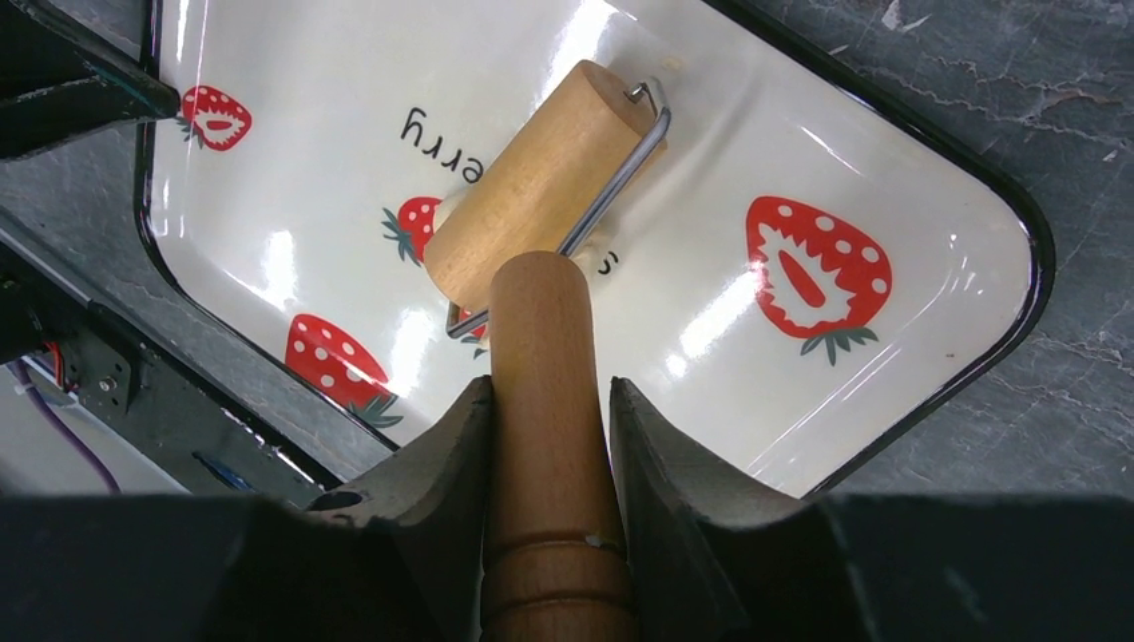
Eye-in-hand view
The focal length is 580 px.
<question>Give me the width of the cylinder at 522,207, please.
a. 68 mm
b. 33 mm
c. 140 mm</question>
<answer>b. 33 mm</answer>
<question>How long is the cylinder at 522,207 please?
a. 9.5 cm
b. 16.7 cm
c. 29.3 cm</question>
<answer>a. 9.5 cm</answer>
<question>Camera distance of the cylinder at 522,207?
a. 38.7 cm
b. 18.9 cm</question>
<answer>b. 18.9 cm</answer>
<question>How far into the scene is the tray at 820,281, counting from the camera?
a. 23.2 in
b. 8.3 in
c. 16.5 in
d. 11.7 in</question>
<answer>b. 8.3 in</answer>
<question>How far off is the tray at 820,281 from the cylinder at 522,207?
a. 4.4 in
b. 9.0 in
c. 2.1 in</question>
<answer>a. 4.4 in</answer>
